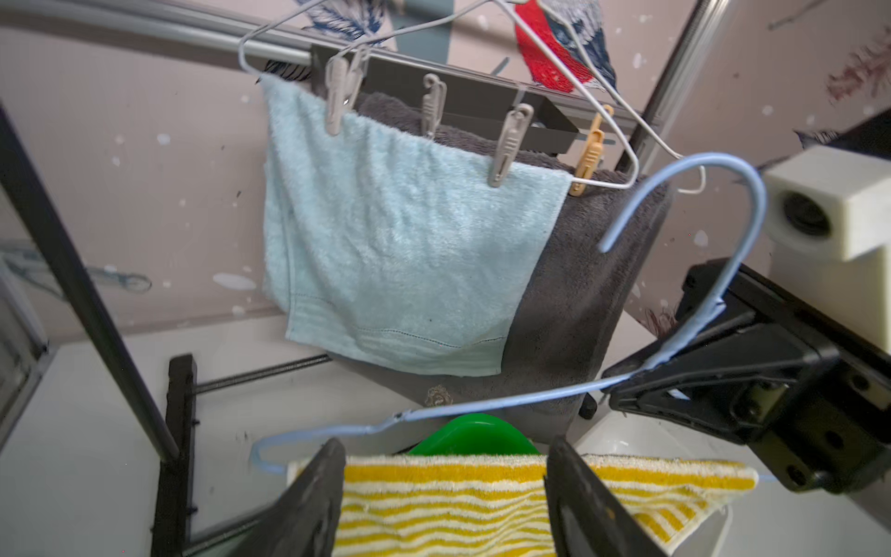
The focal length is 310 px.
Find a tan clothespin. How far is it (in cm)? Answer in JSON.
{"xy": [592, 152], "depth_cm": 28.1}
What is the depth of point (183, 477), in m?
0.35
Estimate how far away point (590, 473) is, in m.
0.08
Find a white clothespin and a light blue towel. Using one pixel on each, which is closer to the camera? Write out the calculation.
White clothespin: pixel (518, 120), depth: about 23.6 cm
Light blue towel: pixel (403, 250), depth: about 32.6 cm
Depths: 23.6 < 32.6
Closer: white clothespin
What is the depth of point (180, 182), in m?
0.46
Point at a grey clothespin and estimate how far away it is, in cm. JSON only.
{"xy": [345, 74], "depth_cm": 26.7}
